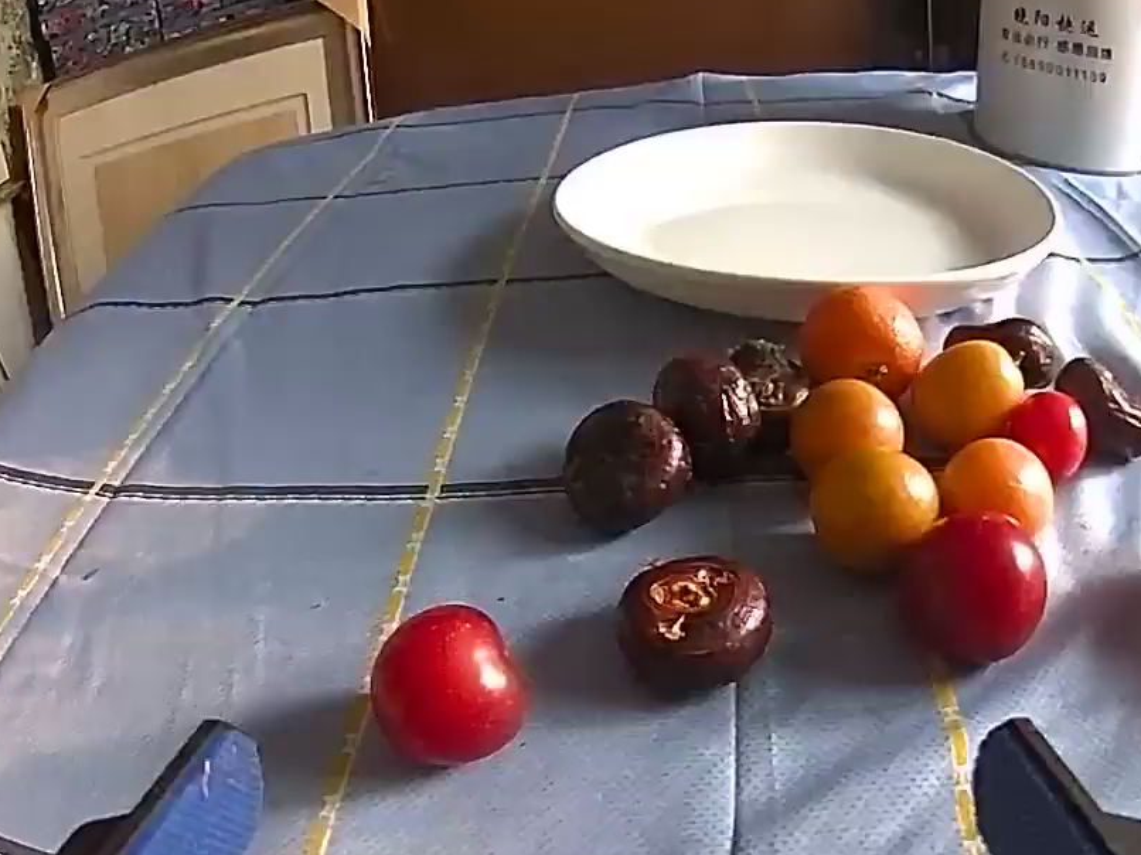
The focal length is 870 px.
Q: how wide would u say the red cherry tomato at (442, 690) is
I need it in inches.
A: 1.4 in
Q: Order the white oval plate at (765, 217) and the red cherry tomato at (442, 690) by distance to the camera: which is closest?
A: The red cherry tomato
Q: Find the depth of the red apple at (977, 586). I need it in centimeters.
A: 20.7 cm
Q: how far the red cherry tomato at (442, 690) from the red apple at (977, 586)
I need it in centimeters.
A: 13.4 cm
